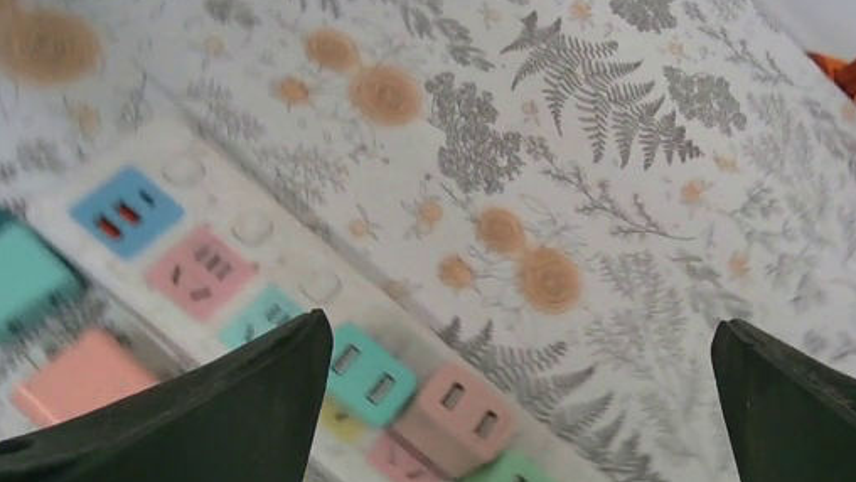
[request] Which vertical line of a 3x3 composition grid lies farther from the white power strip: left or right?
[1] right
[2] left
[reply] 1
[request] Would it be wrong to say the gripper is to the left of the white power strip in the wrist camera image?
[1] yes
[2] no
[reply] 1
